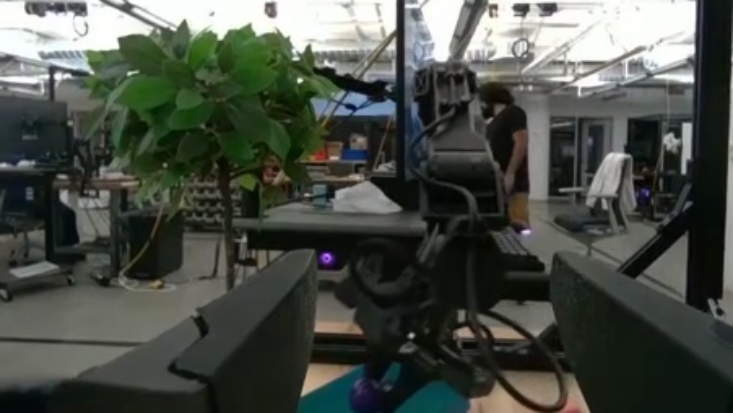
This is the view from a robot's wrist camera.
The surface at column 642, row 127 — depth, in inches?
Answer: It's roughly 196.2 inches from the lens.
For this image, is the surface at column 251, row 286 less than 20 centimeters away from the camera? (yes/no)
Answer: yes
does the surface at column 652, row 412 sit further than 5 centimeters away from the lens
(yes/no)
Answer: yes
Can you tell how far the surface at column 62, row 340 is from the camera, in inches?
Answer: 123.4 inches or so.
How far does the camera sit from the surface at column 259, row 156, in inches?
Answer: Estimated at 20.3 inches.
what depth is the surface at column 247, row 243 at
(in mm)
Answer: Looks like 1267 millimeters.
